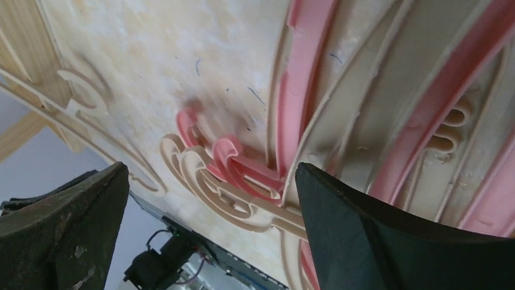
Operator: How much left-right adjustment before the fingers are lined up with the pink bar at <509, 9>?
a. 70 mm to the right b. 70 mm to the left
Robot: a.
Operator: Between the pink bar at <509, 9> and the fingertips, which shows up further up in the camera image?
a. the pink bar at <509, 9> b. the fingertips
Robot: a.
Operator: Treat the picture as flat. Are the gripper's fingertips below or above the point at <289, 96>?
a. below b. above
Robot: a.
